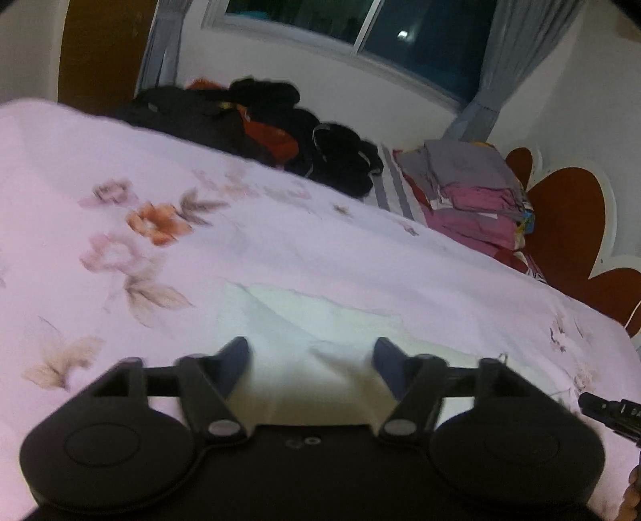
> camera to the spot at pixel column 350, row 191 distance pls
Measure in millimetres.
~972 millimetres.
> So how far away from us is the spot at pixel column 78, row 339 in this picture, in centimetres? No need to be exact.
~14 centimetres.
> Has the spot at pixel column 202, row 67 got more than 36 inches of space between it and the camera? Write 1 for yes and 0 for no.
1
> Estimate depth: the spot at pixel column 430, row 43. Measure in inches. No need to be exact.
~49 inches.
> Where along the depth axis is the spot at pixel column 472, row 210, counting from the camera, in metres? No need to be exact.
~1.12 metres.
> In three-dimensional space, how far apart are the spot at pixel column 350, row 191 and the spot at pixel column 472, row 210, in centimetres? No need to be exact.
~56 centimetres.
